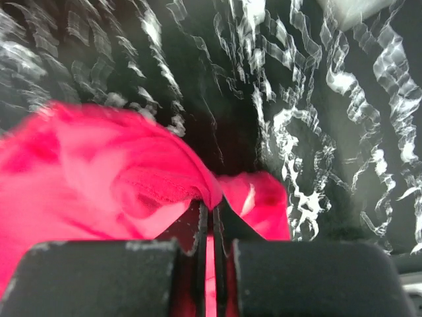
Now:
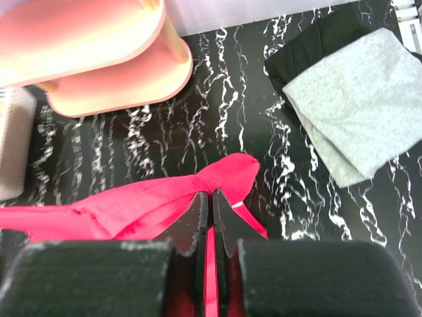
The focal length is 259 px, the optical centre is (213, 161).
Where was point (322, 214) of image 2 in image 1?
[320, 75]
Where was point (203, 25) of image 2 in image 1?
out of view
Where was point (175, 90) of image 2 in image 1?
out of view
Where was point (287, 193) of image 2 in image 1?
[260, 52]
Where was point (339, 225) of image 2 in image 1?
[348, 88]
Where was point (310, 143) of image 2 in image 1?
out of view
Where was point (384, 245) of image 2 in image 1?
[416, 106]
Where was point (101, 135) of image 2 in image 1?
out of view
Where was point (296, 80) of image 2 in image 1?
out of view
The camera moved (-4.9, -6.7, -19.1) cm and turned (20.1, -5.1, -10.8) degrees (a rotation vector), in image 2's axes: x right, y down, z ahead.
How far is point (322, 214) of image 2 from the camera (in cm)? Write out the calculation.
Same point in image 1: (320, 75)
Lens distortion: small
Corrected for the turn = (320, 75) rotated by (-20.1, 5.1, 10.8) degrees = (349, 190)
Disparity in x = 349 - 322 = 27 px
Pixels from centre = 349 - 213 = 136 px
Depth = (focal length × move right - pixels from centre × move ahead) / disparity = (259 × (-4.9) - 136 × (-19.1)) / 27 = (-1269.1 - (-2597.6)) / 27 = 1328.5 / 27 = 49.2 cm
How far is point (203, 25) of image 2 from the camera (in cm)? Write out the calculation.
Same point in image 1: out of view, so can't triangulate
Depth by eye ≈ 61.9 cm
